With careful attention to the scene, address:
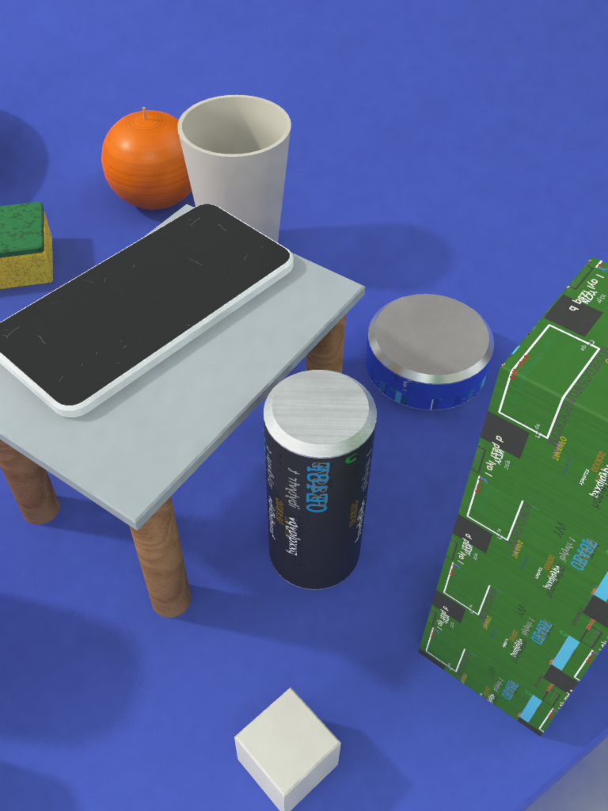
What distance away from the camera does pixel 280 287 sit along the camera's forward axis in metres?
0.46

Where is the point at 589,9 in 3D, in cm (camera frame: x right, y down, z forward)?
(32.8, -45.6, 94.2)

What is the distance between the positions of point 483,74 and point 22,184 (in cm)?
47.3

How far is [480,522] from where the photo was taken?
1.085 feet

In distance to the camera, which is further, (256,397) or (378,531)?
(378,531)

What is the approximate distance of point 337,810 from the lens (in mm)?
392

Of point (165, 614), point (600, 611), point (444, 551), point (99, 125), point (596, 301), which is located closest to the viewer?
point (596, 301)

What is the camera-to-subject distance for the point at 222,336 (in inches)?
16.95

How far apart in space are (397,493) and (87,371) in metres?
0.21

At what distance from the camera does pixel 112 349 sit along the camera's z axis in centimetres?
41.2

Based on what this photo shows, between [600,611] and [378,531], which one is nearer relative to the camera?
[600,611]

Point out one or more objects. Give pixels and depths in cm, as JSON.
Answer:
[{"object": "can", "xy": [428, 352], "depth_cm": 54.0}, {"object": "cup", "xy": [238, 174], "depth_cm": 55.5}]

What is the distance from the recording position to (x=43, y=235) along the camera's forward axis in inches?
24.29

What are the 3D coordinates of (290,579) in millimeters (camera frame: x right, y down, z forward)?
(-7, 98, 460)

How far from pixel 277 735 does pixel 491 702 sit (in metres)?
0.12

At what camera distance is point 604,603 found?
31.3 cm

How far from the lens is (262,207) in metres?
0.59

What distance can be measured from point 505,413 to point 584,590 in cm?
8.6
